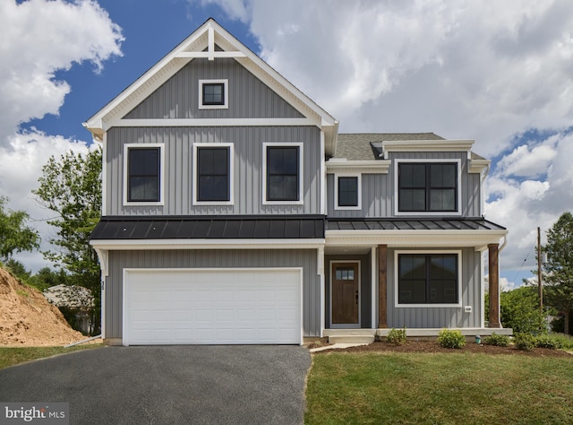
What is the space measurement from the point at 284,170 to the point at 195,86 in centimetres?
364

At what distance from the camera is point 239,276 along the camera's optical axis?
1418 centimetres

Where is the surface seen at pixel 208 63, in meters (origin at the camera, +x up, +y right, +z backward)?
(4.41, -2.32, -14.80)

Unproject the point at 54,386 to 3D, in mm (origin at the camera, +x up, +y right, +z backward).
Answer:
(-3374, -4501, -9703)

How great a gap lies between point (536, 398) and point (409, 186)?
8.88m

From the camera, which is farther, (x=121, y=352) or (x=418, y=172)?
(x=418, y=172)

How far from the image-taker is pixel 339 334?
553 inches

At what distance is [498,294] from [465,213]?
9.66 feet

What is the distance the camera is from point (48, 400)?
9.05 meters

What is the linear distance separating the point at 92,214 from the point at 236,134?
46.4 feet

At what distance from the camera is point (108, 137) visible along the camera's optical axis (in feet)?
48.4

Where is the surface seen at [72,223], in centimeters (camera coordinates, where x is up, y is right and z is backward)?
(-59, -1127, -2631)

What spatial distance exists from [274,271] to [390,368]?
4.73 metres

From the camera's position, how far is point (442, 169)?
16.6 metres

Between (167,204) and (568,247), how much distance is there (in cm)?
3763

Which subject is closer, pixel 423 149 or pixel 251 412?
pixel 251 412

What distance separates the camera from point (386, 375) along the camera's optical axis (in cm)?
1003

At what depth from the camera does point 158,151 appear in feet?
48.5

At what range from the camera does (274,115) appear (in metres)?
14.7

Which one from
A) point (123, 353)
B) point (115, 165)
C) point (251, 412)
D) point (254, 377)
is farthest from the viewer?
point (115, 165)

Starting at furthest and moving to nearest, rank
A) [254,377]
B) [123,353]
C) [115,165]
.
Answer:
[115,165] → [123,353] → [254,377]

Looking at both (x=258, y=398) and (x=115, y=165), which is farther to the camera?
(x=115, y=165)

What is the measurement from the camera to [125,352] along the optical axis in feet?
40.8
